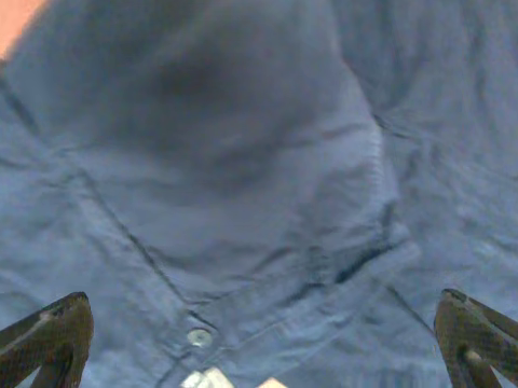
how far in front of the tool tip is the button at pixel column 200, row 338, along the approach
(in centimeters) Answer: 14.0 centimetres
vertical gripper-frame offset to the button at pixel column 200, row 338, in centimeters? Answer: 15.9 centimetres down
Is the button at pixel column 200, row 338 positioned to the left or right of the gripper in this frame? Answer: left
